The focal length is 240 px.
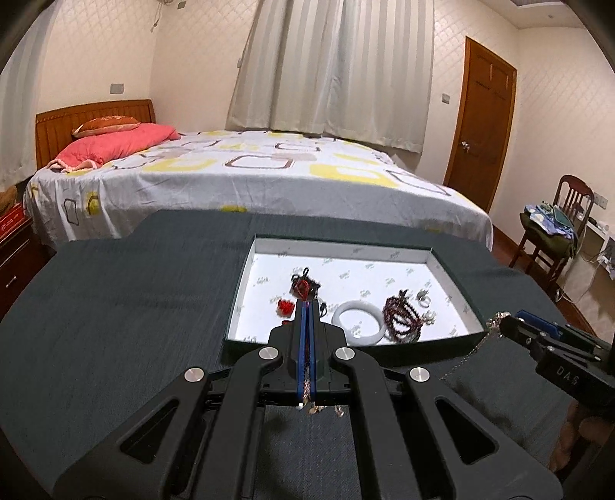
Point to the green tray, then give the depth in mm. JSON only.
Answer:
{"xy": [246, 265], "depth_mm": 322}

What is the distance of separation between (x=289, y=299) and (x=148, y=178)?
58.5cm

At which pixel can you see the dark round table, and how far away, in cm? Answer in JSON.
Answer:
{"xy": [115, 289], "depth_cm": 26.4}

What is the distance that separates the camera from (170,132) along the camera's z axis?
4.155 feet

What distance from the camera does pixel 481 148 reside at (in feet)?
5.913

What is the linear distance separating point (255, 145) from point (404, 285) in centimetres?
99.3

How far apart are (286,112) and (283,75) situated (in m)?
0.318

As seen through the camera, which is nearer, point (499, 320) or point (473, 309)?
point (499, 320)

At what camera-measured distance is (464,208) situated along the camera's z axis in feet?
2.018

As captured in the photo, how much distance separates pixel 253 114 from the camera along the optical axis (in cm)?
166.1

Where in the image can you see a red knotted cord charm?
(303, 289)

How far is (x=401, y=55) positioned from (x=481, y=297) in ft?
6.661

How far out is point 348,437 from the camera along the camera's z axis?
6.30 inches

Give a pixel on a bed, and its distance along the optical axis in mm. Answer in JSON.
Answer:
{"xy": [231, 173], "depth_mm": 589}

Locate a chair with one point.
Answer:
[554,239]

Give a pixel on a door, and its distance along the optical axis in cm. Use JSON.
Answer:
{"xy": [484, 127], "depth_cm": 167.8}

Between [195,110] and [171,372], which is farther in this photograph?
[195,110]

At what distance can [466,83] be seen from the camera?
146.3 centimetres

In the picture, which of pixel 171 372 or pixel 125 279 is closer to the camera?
pixel 171 372

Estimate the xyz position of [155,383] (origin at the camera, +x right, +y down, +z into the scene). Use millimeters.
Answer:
(-153, 135, 172)

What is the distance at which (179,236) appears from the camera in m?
0.417

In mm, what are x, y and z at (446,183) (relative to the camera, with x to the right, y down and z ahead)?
(1382, -650, 2007)

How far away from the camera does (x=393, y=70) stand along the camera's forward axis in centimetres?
144.0
